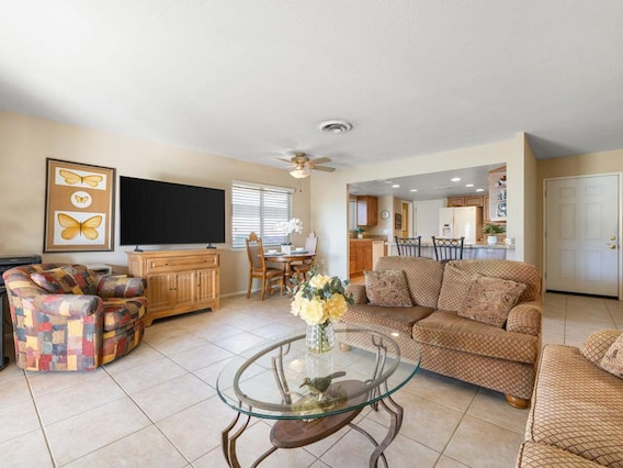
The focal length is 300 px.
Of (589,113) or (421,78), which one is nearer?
(421,78)

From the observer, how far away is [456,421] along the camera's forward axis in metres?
1.83

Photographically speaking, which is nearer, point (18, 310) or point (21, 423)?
point (21, 423)

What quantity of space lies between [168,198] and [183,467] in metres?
3.34

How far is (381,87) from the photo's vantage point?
2618mm

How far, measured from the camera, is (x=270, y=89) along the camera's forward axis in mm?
2638

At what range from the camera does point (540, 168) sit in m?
5.39

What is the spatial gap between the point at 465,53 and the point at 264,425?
112 inches

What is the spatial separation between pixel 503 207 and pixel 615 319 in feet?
6.33

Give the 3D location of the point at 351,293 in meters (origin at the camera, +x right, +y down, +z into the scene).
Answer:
(0.39, 0.59, 2.95)

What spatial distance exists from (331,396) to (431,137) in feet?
11.9

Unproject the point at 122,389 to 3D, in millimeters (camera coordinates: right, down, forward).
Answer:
(-1401, 1147, 2158)

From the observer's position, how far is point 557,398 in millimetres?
1275

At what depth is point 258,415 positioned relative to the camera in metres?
1.15

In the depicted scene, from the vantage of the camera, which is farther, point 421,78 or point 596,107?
point 596,107

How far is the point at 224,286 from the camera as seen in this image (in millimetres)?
5017

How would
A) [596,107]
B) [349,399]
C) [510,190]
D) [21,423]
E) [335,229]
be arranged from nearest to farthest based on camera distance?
[349,399]
[21,423]
[596,107]
[510,190]
[335,229]

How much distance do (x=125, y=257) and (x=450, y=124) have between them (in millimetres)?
4383

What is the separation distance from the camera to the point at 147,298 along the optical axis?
3.54m

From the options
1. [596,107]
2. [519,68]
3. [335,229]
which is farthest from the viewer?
[335,229]

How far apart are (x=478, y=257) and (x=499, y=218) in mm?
893

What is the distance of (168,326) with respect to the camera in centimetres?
357

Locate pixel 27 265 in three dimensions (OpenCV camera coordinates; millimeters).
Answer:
(-2812, 309, 2869)
